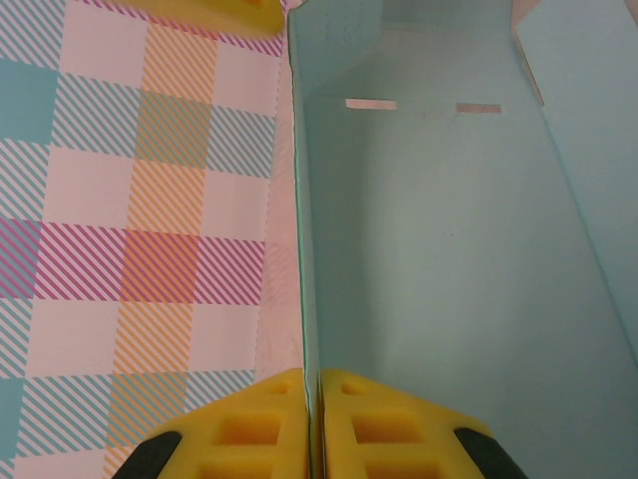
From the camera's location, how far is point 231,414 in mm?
70

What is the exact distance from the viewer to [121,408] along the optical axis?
46.6 centimetres

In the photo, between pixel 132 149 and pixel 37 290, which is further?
pixel 132 149

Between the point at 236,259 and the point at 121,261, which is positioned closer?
the point at 121,261

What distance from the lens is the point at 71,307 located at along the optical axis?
1.467ft

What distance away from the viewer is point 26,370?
0.428 m

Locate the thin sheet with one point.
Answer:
(309, 240)

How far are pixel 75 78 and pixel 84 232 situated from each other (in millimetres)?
182

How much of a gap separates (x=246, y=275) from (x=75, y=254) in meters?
0.205

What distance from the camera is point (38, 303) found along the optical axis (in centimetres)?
43.4

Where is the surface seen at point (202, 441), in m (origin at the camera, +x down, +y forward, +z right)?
(0.032, 0.061, -0.018)

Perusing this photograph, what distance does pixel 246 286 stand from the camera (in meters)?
0.531

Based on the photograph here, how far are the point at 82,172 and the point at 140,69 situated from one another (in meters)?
0.147

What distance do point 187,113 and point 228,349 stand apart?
1.030 feet

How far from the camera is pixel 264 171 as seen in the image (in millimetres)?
545

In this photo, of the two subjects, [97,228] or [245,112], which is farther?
[245,112]

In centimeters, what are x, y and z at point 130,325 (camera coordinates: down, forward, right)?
(10.5, 47.2, -23.0)

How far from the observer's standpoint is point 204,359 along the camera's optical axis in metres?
0.507
